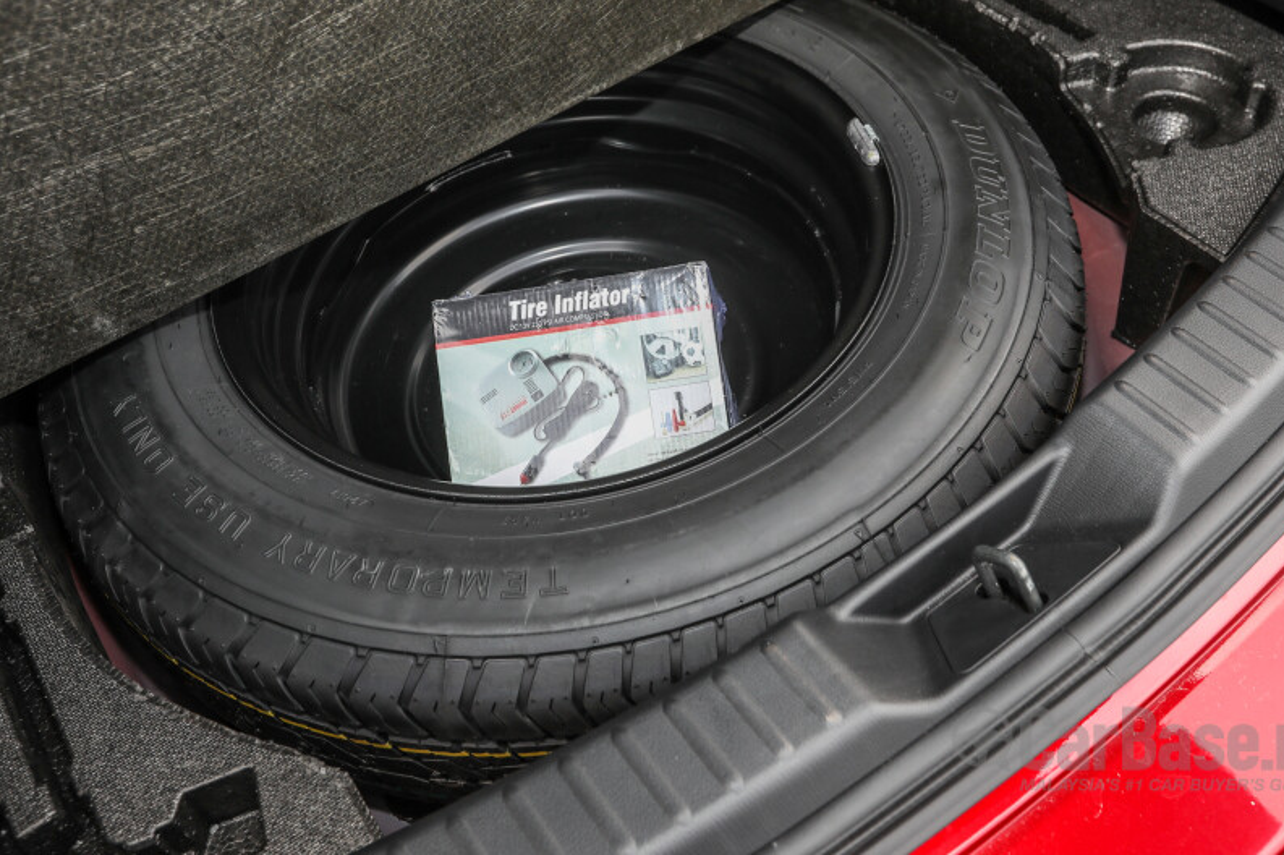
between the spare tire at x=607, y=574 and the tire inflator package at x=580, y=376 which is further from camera tire inflator package
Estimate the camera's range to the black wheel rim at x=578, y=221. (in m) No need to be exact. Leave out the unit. 1.17
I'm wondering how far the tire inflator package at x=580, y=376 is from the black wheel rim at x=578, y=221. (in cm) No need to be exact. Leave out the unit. 15
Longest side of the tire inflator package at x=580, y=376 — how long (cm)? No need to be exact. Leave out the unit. 19
